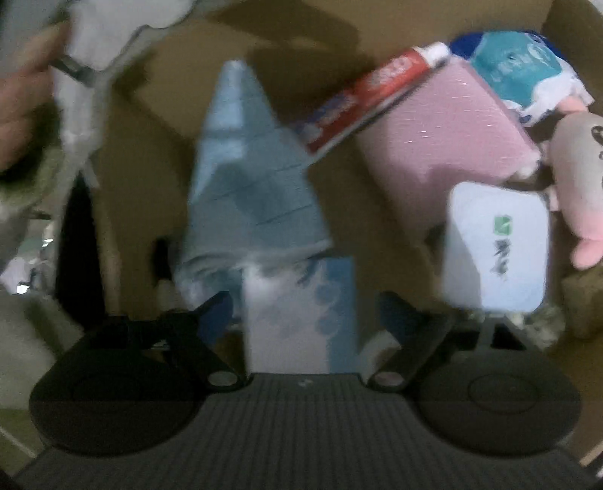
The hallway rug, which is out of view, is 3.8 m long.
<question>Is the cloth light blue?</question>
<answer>Yes</answer>
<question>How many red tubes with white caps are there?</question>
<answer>There is one red tube with a white cap.</answer>
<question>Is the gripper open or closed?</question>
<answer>The gripper is open.</answer>
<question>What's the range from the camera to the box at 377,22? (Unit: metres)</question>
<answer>0.132m</answer>
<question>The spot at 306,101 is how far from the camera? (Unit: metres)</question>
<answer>0.185m</answer>
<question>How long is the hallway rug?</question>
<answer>3.8 m</answer>
